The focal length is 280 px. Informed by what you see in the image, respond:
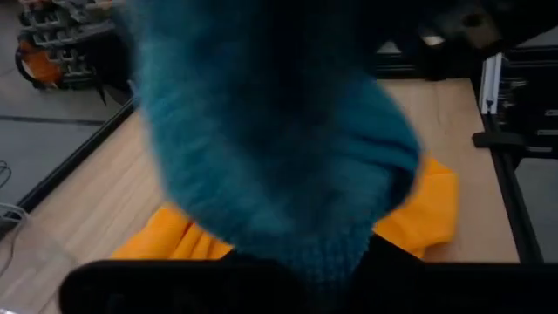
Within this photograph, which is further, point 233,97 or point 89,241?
point 89,241

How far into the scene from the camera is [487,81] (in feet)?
1.499

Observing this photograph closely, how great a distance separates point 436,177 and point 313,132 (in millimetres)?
339

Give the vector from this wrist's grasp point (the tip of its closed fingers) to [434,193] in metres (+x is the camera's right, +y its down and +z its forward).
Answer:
(0.177, 0.022, 0.233)

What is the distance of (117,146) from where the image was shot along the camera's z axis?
0.598 m

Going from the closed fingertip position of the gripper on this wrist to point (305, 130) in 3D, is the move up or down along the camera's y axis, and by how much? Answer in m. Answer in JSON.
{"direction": "up", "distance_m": 0.027}

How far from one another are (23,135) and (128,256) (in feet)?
10.636

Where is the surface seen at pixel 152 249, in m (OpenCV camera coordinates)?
(-0.135, 0.094, 0.293)

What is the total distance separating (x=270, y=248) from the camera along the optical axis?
64 millimetres

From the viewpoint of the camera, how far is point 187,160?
0.246ft

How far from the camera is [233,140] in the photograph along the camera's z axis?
0.247 ft

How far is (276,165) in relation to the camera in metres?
0.076

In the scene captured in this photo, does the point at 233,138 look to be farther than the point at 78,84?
No

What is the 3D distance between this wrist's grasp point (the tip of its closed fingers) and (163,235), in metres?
0.236

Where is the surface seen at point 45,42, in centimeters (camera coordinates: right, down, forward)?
(-233.6, -116.5, 277.1)

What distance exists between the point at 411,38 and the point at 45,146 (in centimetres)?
307.6

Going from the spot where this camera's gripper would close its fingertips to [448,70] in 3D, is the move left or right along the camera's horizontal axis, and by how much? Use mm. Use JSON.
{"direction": "right", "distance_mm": 79}

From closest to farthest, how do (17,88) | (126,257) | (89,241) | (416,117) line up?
(126,257)
(89,241)
(416,117)
(17,88)

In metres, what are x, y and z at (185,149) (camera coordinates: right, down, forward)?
(-0.025, -0.003, 0.075)

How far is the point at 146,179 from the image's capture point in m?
0.502

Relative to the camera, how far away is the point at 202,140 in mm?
75

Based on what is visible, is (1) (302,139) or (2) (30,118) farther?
(2) (30,118)

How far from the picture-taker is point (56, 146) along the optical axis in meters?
2.354

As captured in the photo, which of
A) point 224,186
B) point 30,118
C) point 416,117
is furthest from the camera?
point 30,118

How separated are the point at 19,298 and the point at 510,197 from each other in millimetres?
648

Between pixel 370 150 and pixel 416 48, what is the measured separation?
9.9 cm

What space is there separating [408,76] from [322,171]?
0.573 meters
